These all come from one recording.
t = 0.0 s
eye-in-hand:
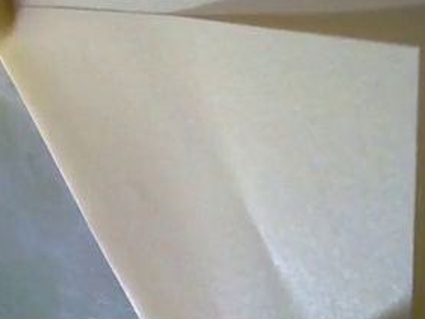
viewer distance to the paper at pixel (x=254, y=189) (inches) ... 3.0
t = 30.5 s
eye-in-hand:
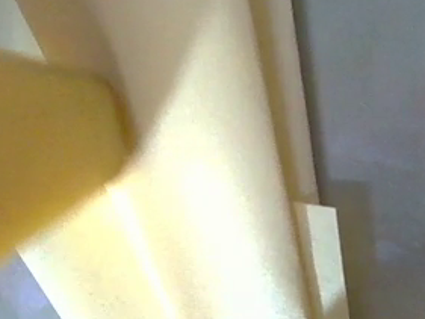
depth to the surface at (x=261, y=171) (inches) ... 2.8
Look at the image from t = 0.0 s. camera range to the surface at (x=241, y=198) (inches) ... 3.1
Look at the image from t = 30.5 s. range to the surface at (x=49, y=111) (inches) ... 3.0
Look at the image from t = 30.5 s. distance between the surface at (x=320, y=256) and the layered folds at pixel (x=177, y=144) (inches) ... 1.0
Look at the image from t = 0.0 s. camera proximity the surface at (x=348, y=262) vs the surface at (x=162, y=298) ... surface at (x=348, y=262)
